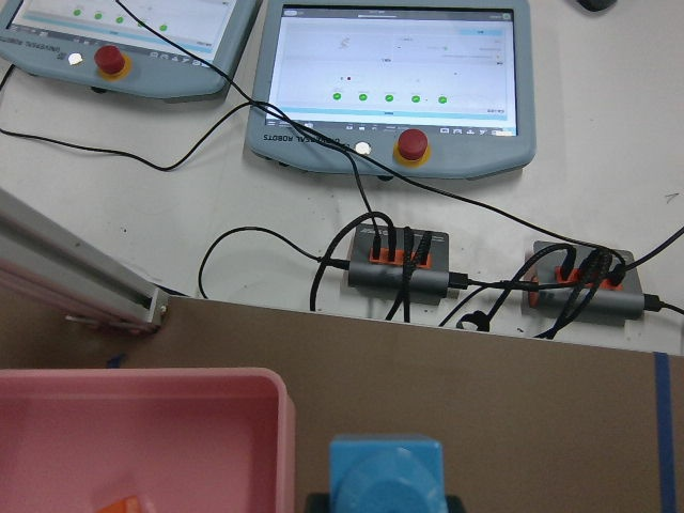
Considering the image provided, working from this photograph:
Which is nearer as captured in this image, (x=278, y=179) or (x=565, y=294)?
(x=565, y=294)

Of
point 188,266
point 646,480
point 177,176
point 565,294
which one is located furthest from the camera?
point 177,176

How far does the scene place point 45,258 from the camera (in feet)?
0.80

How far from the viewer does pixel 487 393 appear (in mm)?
357

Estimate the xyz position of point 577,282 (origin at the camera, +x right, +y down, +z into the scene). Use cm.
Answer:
(20.4, 2.4, 43.1)

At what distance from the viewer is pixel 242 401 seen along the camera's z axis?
36.0 centimetres

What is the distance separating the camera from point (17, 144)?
0.57 m

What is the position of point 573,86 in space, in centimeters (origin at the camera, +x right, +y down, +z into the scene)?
(26.1, -19.2, 56.1)

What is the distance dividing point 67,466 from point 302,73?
43.2cm

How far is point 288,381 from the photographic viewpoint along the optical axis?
0.36 m

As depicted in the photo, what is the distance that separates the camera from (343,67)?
0.55m

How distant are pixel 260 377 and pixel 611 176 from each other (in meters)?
0.44

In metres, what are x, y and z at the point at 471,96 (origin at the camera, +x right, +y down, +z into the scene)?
(0.136, -0.168, 0.524)

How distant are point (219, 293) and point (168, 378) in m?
0.23

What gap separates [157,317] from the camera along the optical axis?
0.37 metres

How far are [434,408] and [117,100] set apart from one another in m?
0.50

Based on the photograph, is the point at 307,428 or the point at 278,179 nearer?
the point at 307,428

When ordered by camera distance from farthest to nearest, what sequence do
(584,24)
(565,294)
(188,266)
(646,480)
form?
(584,24), (188,266), (565,294), (646,480)

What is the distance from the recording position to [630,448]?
13.42 inches

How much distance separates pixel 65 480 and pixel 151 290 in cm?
14.6

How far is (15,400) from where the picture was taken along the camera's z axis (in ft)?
1.21

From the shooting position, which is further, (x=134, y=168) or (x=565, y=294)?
(x=134, y=168)

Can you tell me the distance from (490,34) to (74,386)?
525mm
